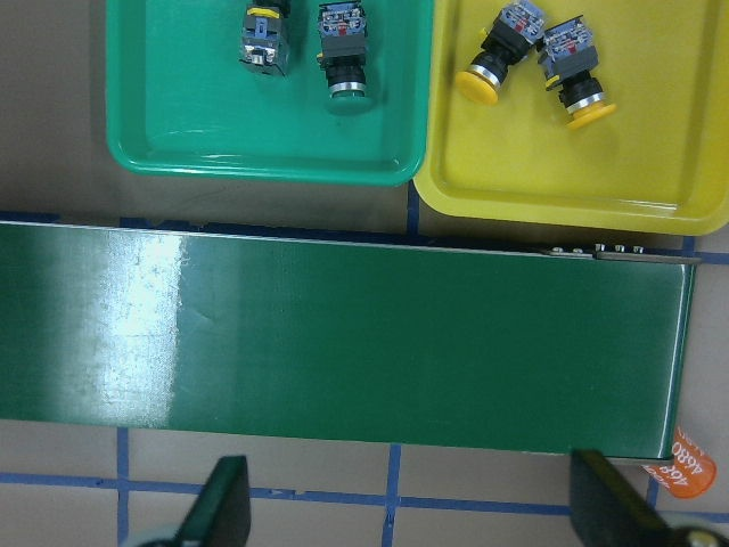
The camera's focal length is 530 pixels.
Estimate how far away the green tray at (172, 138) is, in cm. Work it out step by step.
Physical span ≈ 24.7 cm
Opposite edges: (107, 92), (427, 92)
Span in pixels = 427 - 107 = 320 px
Distance = focal length × physical span / span in pixels = 530 × 24.7 / 320 = 40.9 cm
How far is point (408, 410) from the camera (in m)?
0.40
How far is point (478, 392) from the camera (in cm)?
39.3
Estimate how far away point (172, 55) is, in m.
0.42
